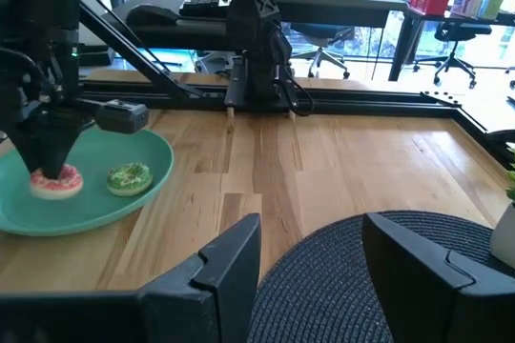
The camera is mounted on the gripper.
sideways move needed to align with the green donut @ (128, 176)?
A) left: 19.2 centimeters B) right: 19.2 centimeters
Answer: A
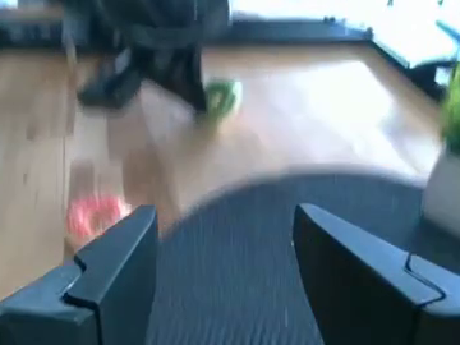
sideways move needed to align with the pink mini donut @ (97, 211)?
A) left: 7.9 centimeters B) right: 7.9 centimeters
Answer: A
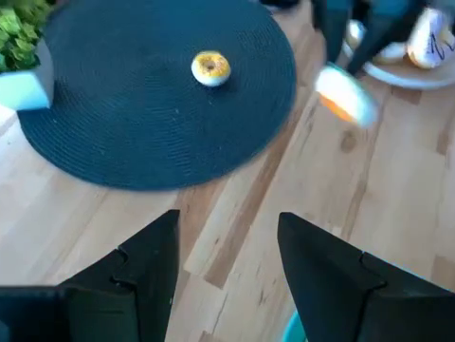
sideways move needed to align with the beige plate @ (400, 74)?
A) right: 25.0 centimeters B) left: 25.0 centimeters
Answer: A
